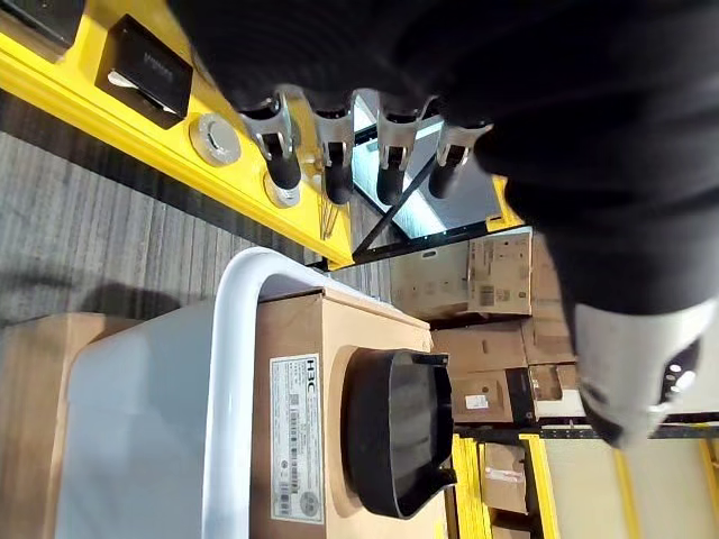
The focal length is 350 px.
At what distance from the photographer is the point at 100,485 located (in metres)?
0.349

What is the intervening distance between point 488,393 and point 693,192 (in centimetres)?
178.4

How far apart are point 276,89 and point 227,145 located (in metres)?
0.571

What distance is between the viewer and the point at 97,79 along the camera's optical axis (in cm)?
43.0

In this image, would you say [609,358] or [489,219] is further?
[489,219]

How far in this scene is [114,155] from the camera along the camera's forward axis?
1.985 feet

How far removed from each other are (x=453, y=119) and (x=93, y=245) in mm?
658

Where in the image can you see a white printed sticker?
(289,439)

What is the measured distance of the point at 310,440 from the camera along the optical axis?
0.277 m

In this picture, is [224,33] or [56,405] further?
[56,405]

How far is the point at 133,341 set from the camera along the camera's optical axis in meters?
0.371

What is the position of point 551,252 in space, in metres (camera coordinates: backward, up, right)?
(-0.109, 0.012, 0.057)

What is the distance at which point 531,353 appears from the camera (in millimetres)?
1644

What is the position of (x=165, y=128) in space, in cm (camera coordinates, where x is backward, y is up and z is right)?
(-50.8, 23.5, -29.4)

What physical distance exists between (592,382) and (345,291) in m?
0.251

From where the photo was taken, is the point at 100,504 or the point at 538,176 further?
the point at 100,504

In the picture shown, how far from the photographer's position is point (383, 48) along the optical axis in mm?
62

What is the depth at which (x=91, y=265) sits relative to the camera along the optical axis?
0.543 m
